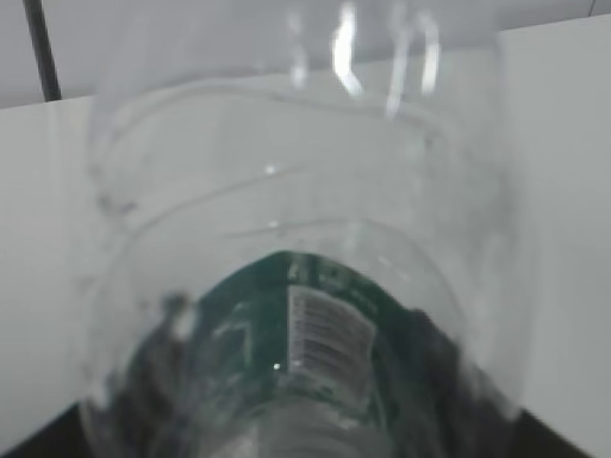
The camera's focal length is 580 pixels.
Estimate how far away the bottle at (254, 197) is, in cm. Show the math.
Actual size: about 19.2 cm
Edge pixels: (79, 197), (522, 197)
Size in pixels = 522 - 79 = 443 px
Depth = focal length * actual size / size in pixels = 580 * 19.2 / 443 = 25.1 cm
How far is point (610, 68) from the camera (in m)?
0.365
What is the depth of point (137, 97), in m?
0.307
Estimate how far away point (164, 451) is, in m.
0.088
